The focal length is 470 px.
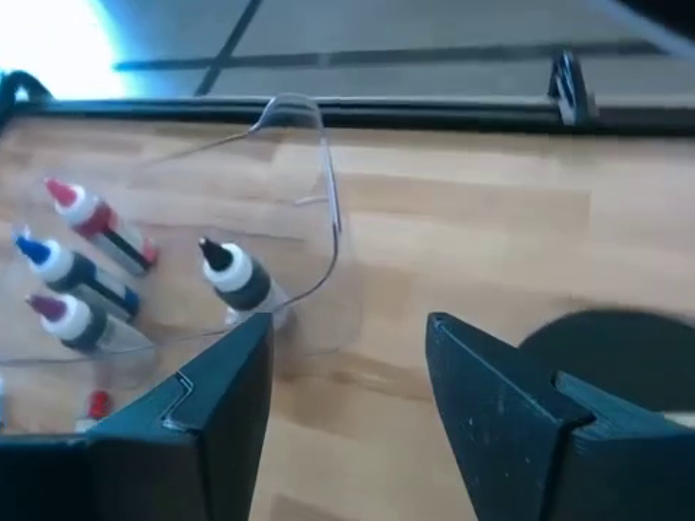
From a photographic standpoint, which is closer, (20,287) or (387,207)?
(387,207)

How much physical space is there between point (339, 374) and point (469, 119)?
245 mm

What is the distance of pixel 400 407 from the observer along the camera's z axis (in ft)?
1.052

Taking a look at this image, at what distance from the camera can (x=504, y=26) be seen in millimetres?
1864

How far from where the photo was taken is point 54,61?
8.110ft

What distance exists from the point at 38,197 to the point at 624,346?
59.3 centimetres

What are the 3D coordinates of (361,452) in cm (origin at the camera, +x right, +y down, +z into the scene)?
(0.8, 12.6, 31.2)

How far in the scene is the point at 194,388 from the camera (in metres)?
0.069

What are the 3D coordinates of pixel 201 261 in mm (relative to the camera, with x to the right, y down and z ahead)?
(-133, 1, 424)

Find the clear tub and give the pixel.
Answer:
[87,252]

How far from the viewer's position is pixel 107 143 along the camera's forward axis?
1.797ft

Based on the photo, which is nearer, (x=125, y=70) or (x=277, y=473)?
(x=277, y=473)

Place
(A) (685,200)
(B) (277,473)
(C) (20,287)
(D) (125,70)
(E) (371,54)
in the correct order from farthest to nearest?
1. (D) (125,70)
2. (E) (371,54)
3. (C) (20,287)
4. (A) (685,200)
5. (B) (277,473)

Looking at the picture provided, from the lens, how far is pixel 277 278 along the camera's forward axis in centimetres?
39.6

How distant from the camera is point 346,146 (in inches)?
17.71

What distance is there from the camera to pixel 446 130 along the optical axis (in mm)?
430

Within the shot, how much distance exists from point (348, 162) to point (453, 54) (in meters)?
1.635

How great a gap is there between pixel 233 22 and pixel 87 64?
2.745ft
